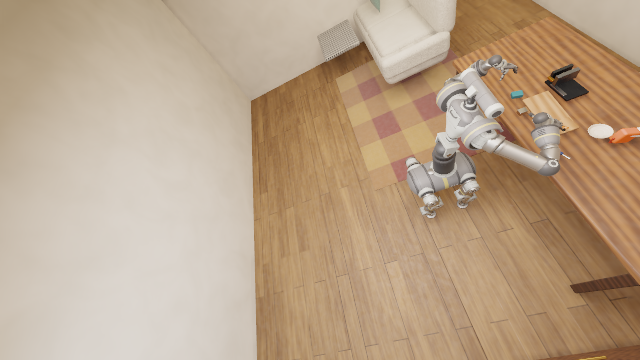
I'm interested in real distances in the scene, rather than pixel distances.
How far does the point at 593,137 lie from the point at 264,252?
308.2 centimetres

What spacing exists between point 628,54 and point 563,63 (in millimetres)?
1326

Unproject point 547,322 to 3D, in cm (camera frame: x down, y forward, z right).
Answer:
(104.8, 174.1, 167.3)

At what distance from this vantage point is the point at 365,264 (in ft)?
8.00

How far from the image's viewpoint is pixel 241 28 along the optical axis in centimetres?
362.3

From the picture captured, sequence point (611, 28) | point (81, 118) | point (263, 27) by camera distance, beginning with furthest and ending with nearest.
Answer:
point (263, 27) → point (611, 28) → point (81, 118)

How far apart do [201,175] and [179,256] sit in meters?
0.95

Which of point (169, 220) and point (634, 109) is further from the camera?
point (169, 220)

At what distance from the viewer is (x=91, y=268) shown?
58.46 inches

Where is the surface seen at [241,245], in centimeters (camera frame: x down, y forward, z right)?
(79.5, 287.2, -95.3)

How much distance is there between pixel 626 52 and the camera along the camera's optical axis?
7.528 feet

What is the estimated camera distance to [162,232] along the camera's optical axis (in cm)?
200.3

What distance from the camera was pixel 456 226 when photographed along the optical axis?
2.26 m

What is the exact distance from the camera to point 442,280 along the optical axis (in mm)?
2112

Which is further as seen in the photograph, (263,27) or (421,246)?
(263,27)

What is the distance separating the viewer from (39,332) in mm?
1203

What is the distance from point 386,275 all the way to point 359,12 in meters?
3.62

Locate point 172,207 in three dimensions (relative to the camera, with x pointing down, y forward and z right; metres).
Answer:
(0.253, 2.180, -1.359)

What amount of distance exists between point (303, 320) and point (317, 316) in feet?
0.53

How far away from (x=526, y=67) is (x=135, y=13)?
3.90 m

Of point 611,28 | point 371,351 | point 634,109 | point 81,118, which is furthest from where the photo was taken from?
point 611,28

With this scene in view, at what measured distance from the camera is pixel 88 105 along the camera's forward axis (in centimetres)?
182.4

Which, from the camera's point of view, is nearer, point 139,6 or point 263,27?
point 139,6
